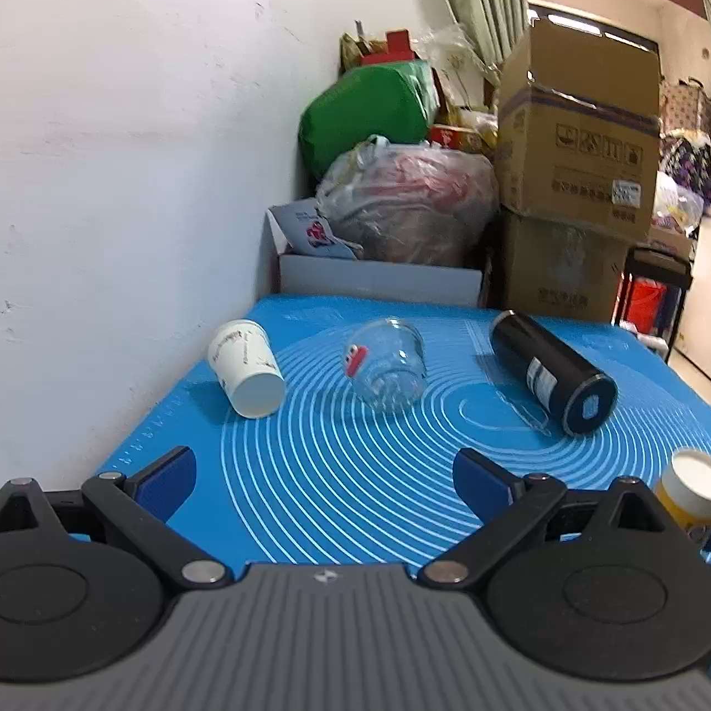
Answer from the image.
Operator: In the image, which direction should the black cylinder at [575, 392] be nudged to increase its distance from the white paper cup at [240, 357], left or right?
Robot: right
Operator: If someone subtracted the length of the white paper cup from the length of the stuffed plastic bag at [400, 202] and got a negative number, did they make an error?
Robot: yes
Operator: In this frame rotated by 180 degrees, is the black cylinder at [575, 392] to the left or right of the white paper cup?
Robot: left
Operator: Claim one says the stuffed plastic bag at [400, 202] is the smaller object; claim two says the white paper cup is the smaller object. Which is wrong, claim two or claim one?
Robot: claim one
